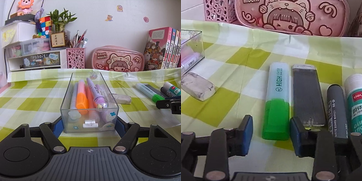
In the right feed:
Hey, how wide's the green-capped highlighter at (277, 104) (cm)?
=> Around 2.4 cm
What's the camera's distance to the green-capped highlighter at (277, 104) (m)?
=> Around 0.177 m
